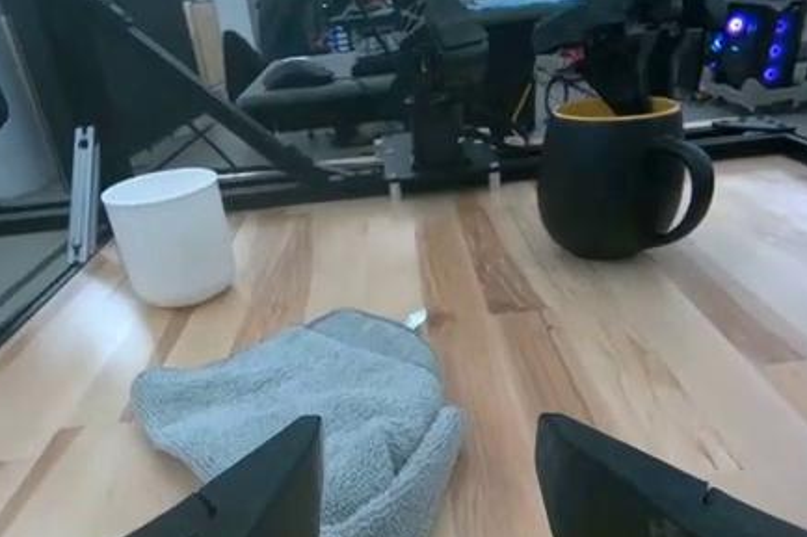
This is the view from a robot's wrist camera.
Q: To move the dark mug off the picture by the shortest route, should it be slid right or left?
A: Right
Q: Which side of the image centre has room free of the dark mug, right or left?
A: Left
